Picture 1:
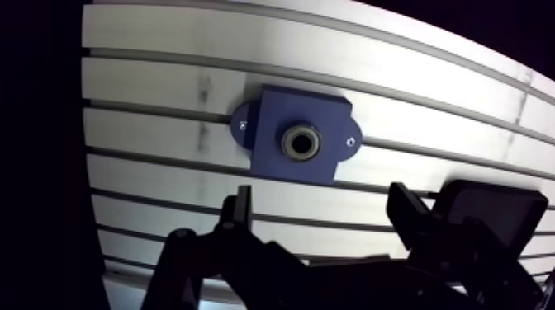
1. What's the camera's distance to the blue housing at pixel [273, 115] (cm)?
25.5 centimeters
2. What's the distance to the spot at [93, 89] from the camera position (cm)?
26.3 centimeters
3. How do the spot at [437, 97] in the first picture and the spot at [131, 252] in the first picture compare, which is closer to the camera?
the spot at [437, 97] in the first picture
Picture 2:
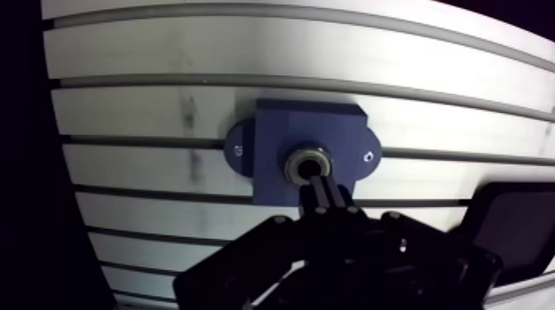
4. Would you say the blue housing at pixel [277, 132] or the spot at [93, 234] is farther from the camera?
the spot at [93, 234]
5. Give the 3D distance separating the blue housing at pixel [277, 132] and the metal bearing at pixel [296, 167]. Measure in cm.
2.7 centimeters
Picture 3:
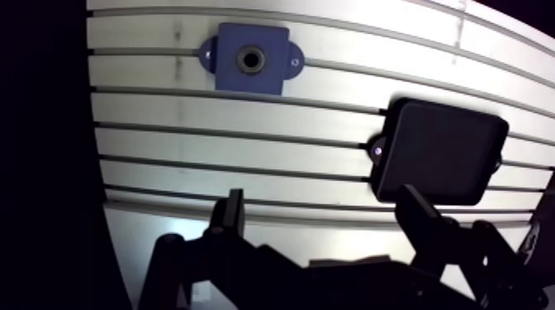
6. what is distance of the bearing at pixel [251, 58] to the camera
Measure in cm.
32.8 centimeters
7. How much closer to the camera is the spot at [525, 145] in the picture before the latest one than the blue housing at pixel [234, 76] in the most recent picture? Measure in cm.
10.1 centimeters
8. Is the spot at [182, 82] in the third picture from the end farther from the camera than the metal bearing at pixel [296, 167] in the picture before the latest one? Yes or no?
yes
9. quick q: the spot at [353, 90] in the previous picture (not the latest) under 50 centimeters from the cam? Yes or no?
yes
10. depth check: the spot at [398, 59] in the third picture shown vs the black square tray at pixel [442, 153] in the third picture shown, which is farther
the black square tray at pixel [442, 153] in the third picture shown
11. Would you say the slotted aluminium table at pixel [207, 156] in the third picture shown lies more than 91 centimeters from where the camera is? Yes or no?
no
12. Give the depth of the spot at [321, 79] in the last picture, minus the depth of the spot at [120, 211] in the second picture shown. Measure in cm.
9.1 centimeters
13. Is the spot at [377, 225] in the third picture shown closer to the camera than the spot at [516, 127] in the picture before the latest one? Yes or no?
no
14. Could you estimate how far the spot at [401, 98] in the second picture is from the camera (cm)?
22.2 centimeters
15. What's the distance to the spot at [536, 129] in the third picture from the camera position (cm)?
38.5 centimeters
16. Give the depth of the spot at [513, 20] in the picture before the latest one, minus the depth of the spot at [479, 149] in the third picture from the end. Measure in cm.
-11.2 centimeters
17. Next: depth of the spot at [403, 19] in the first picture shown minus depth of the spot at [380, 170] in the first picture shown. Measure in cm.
-6.2 centimeters
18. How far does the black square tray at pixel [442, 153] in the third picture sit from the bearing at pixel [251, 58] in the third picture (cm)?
29.5 centimeters
